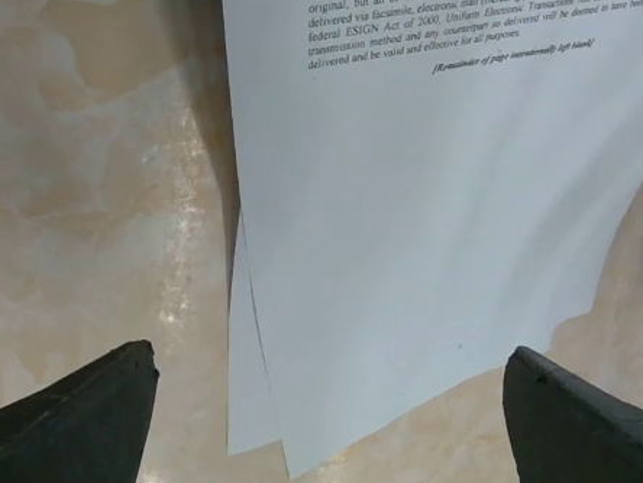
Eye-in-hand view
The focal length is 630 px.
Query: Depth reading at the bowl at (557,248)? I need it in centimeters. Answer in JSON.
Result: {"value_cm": null}
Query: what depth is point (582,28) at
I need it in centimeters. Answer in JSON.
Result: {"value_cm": 23.4}
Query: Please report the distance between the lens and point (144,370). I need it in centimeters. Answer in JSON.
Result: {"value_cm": 14.1}
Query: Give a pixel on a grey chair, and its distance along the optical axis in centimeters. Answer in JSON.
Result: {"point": null, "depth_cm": null}
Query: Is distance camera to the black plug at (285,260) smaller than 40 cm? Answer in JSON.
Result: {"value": null}
